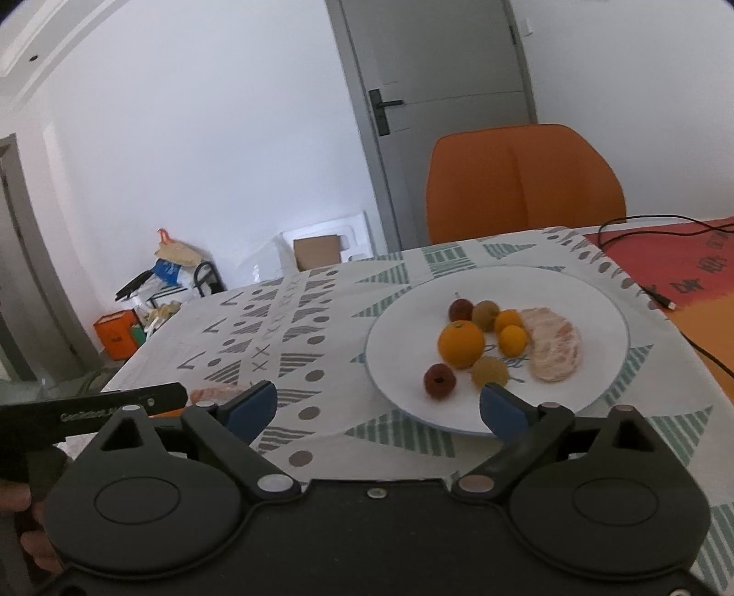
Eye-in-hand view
If you had to point to where the orange seen at [513, 338] isn't, would you point left or right of centre?
left
Would shoving the orange seen at [513, 338] rightward bring it closer to the middle of the picture?
no
